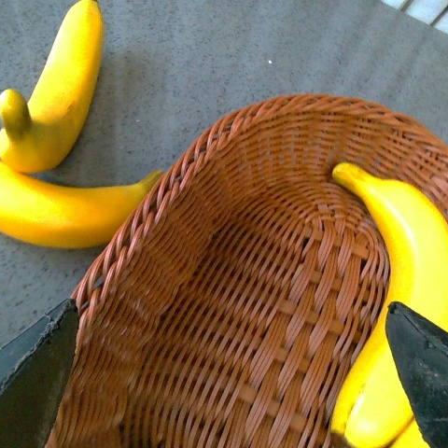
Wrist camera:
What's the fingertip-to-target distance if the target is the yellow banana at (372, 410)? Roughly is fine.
Around 5 inches to the yellow banana at (372, 410).
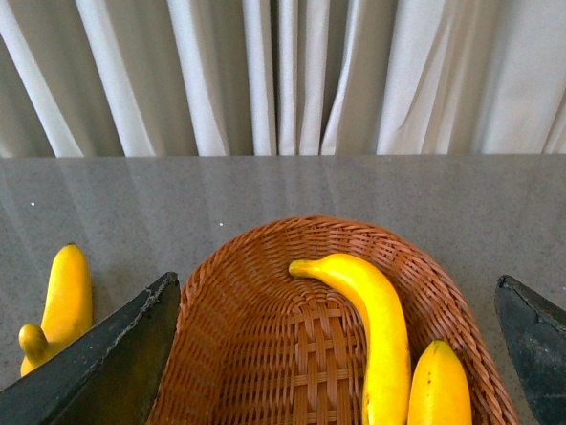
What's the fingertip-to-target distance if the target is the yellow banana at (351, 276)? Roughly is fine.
Around 10 inches to the yellow banana at (351, 276).
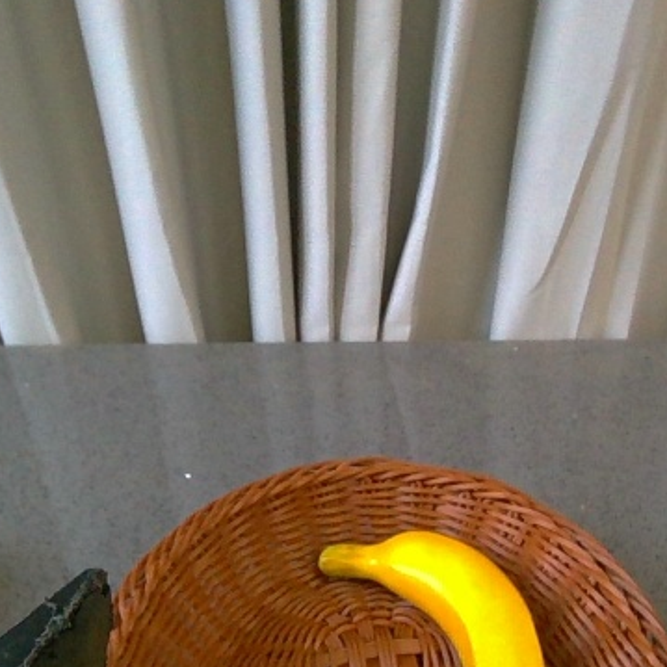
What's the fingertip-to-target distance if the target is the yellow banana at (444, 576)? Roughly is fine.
Around 10 inches to the yellow banana at (444, 576).
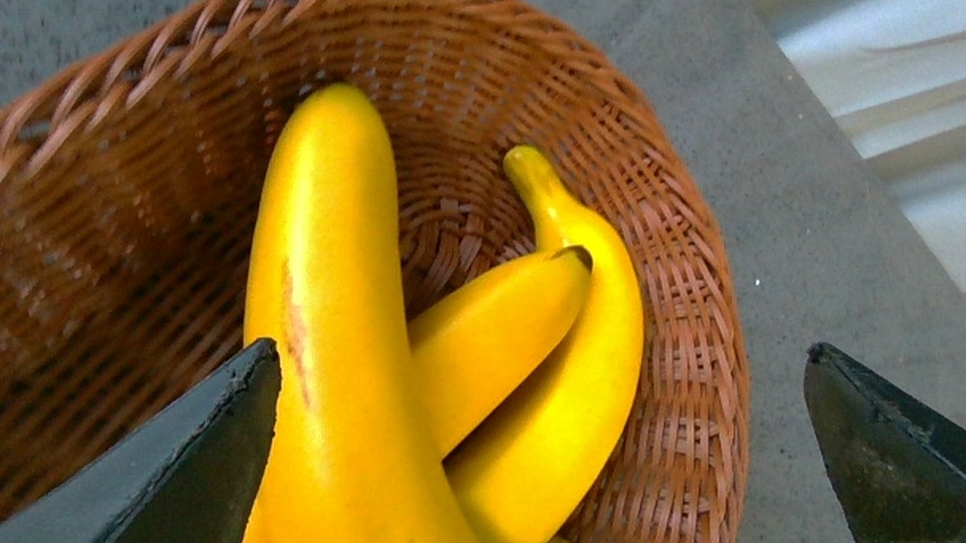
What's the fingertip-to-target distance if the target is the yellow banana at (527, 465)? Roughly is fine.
Around 4 inches to the yellow banana at (527, 465).
